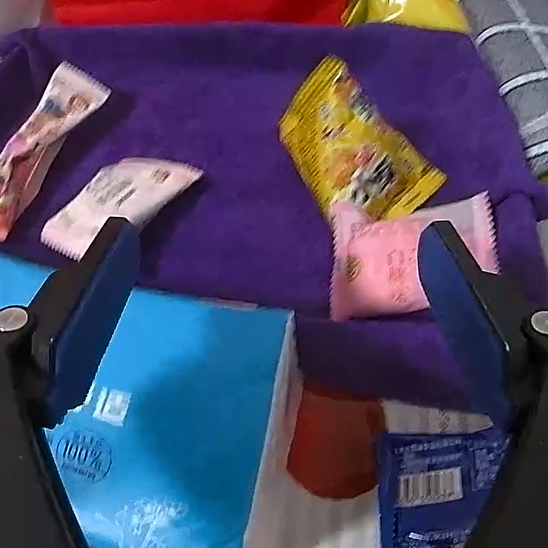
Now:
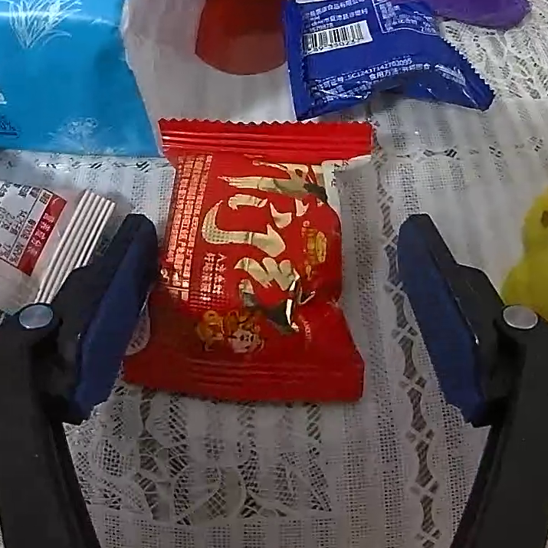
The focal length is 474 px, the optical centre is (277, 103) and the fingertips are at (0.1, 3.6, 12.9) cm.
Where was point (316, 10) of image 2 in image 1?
[411, 446]
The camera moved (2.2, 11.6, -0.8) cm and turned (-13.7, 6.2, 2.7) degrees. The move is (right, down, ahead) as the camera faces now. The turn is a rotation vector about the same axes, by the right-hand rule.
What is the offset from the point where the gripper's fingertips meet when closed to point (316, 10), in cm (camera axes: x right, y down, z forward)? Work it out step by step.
Match in image 1: (411, 446)
Lens distortion: too large to triangulate
Depth by eye ~ 16.5 cm
Right of the camera = (x - centre x) * depth / focal length = (316 - 277) * 16.5 / 474 = 1.4 cm
Down from the camera = (y - centre y) * depth / focal length = (10 - 103) * 16.5 / 474 = -3.2 cm
Offset = (right, down, depth) - fingertips = (1.4, -3.2, 16.5) - (0.1, 3.6, 12.9) = (1.3, -6.8, 3.6) cm
Between the fingers? no
